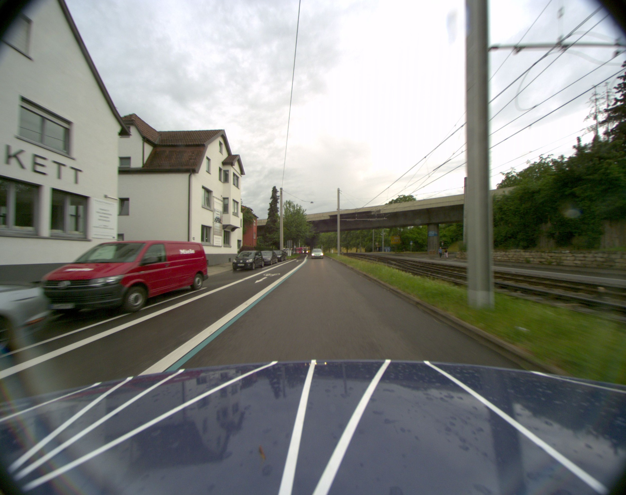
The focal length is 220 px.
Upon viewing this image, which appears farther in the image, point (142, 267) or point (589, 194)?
point (589, 194)

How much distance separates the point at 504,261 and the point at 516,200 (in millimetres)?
6320

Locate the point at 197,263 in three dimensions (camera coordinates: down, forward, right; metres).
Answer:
(0.52, 8.73, -4.64)

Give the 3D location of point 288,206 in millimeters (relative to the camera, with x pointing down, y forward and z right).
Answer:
(-7664, 38611, -4557)

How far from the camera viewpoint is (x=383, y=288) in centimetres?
830

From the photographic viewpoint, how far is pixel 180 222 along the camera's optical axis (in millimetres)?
16435

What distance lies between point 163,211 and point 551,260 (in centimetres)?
3226

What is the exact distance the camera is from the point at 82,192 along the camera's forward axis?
901 cm

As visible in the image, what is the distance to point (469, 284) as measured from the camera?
15.4 feet

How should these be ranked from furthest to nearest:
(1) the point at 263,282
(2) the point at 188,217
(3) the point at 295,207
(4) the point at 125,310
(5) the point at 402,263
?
(3) the point at 295,207 → (5) the point at 402,263 → (2) the point at 188,217 → (1) the point at 263,282 → (4) the point at 125,310

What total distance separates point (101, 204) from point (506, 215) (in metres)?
33.9

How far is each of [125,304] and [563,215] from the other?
2976 centimetres

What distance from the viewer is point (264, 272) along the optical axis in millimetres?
15967

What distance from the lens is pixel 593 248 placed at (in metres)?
16.9

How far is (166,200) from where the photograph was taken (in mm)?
16500

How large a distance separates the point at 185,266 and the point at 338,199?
28382 mm

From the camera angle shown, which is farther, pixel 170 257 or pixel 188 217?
pixel 188 217

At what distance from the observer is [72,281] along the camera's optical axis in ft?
16.3

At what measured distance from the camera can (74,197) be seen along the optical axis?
8762 millimetres

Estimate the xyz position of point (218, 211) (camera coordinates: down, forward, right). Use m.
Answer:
(-3.52, 20.28, -8.86)

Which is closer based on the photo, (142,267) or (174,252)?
(142,267)

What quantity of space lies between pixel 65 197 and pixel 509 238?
34.7 m

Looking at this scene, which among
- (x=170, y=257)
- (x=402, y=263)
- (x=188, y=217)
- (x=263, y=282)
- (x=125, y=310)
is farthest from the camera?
(x=402, y=263)
